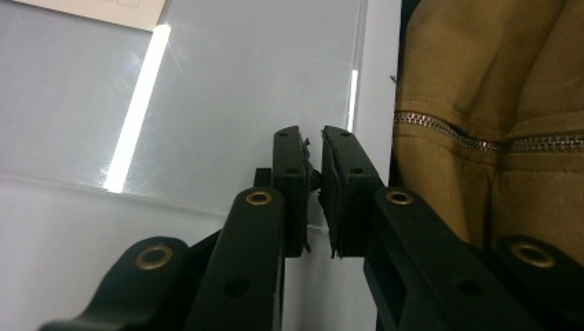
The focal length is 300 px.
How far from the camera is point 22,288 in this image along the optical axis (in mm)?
101

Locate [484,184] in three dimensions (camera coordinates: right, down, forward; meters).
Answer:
(0.115, 0.011, 0.176)

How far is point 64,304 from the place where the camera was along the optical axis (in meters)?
0.102

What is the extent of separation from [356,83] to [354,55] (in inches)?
0.54

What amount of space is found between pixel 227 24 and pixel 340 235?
0.357ft

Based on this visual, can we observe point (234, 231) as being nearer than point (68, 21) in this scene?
Yes

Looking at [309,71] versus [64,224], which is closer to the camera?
[64,224]

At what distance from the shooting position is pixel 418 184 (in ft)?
0.552

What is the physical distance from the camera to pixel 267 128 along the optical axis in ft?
0.425

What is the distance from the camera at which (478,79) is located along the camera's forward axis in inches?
7.10

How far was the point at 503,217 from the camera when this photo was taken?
165 mm

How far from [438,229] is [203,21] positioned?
13.0 cm

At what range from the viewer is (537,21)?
175mm

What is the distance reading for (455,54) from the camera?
0.181m

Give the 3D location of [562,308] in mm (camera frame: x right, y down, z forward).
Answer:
(45, 24, 50)

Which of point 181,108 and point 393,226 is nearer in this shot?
point 393,226

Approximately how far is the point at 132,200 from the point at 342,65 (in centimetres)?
10.6
